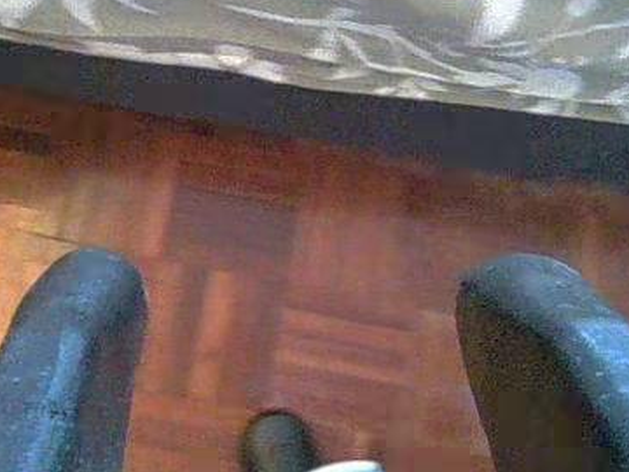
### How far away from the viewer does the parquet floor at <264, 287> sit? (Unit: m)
I'd estimate 0.701 metres.

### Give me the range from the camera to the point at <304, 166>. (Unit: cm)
Around 71.1 centimetres.

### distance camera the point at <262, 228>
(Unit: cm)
Depth: 70.4 centimetres.

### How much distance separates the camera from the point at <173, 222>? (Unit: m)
I'd estimate 0.698 metres.

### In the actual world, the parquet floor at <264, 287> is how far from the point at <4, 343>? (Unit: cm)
Just about 63.0 centimetres.

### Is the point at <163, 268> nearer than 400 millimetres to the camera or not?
no

